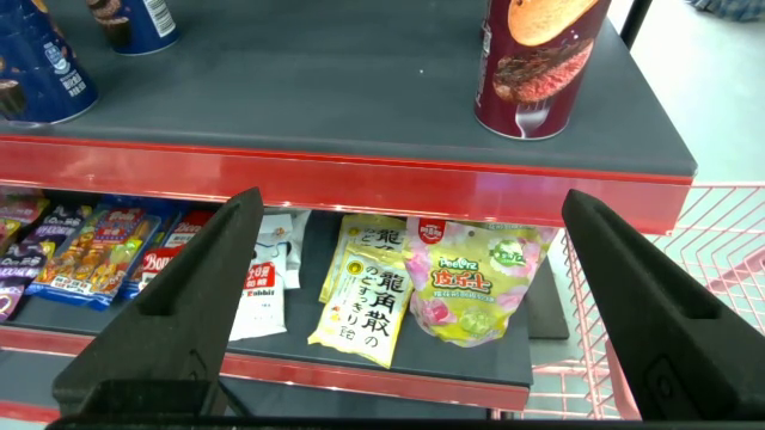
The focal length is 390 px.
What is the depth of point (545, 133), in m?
0.26
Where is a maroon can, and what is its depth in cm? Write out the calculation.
Position in the image: (538, 60)
Endpoints: (482, 60), (582, 71)
Size in the image = sqrt((582 - 482)^2 + (71 - 60)^2) = 101 px
True size ≈ 5.9 cm
Distance = focal length * true size / size in the image = 390 * 5.9 / 101 = 22.8 cm
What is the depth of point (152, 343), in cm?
6.9
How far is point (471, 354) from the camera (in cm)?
58.4
